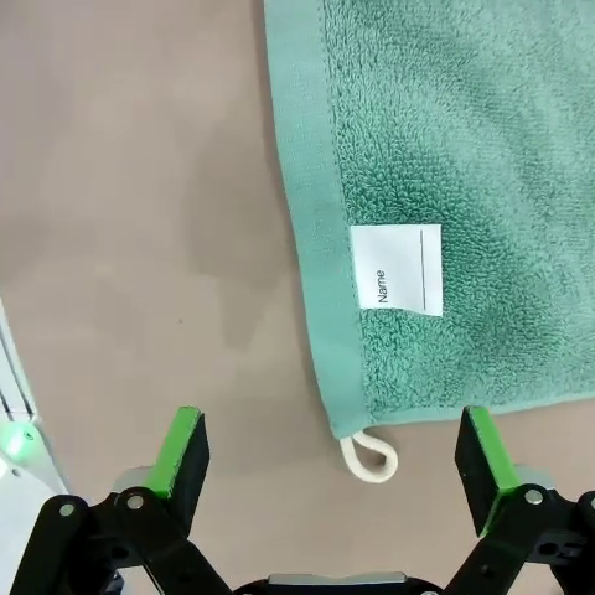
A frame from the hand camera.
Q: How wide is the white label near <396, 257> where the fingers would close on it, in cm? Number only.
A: 3.1
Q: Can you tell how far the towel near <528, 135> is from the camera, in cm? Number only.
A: 13.8
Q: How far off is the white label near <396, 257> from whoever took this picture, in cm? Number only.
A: 15.4
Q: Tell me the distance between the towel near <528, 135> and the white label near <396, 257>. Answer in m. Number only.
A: 0.066
